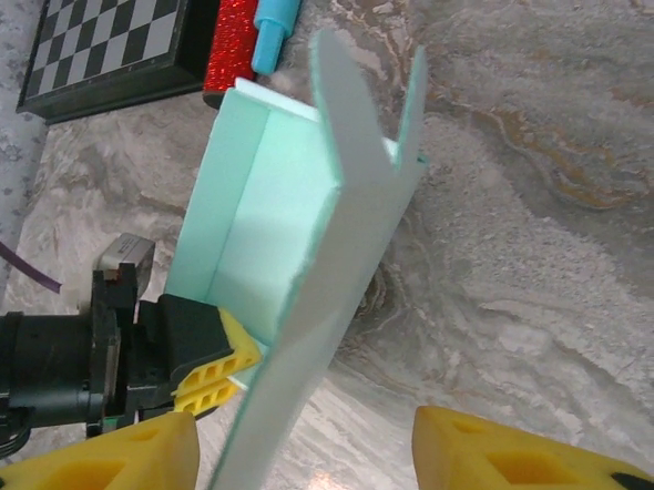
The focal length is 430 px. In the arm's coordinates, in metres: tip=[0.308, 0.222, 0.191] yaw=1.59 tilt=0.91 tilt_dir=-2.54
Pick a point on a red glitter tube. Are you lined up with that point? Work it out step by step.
Red glitter tube: pixel (236, 33)
Spot straight below the gripper: (495, 402)
Offset right in the picture ≈ -0.150 m
Offset up in the picture ≈ 0.295 m
Picture right, in the arm's axes = (cos(yaw), sin(yaw)) = (cos(1.59), sin(1.59)) = (-0.019, 1.000)
Picture up, in the arm's axes = (-sin(yaw), cos(yaw)) = (-1.000, -0.019)
Move = offset right × picture right + offset up × picture up = -0.150 × (-0.019, 1.000) + 0.295 × (-1.000, -0.019) = (-0.292, -0.156) m
Goal = tip + move = (0.308, 0.222) + (-0.292, -0.156) = (0.016, 0.066) m
Distance to move = √((-0.292)² + (-0.156)²) = 0.331 m
Lined up (within 0.02 m)? 0.331 ≥ 0.02, so no
